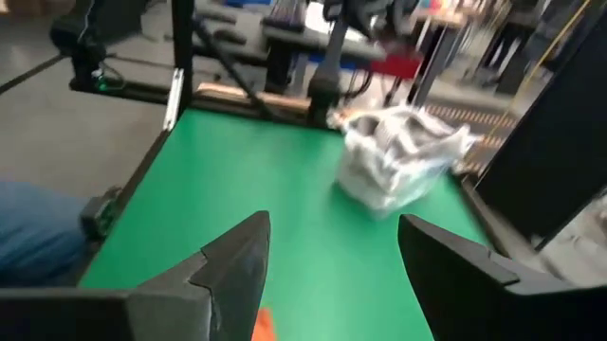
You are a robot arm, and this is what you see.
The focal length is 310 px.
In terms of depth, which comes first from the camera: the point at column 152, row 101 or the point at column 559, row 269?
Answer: point at column 152, row 101
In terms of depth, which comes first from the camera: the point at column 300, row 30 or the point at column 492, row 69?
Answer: point at column 300, row 30
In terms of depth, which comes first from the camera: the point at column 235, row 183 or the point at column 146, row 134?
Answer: point at column 235, row 183
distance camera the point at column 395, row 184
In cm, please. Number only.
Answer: 59.0
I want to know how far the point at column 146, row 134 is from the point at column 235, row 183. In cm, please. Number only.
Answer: 198.1
